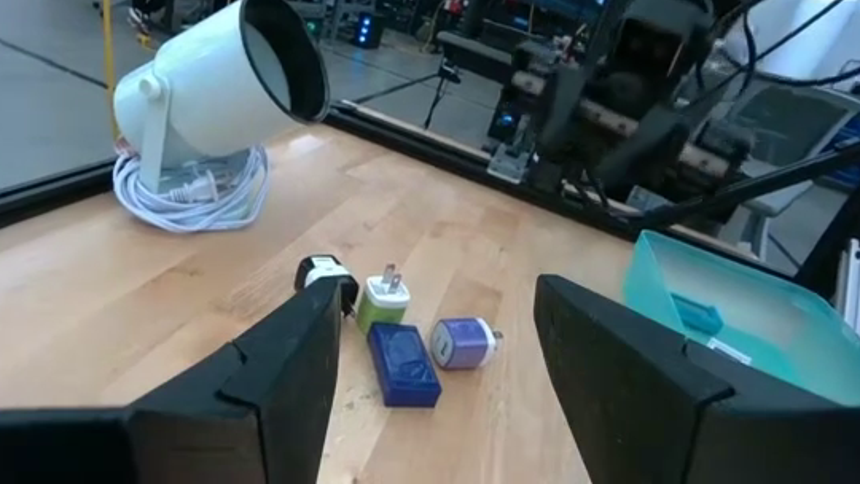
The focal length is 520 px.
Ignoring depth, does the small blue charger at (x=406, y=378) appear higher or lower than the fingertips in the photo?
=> lower
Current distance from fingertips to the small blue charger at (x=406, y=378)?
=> roughly 9 inches
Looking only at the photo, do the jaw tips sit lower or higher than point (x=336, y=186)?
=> lower
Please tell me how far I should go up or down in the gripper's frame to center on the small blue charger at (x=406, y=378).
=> down 6 inches
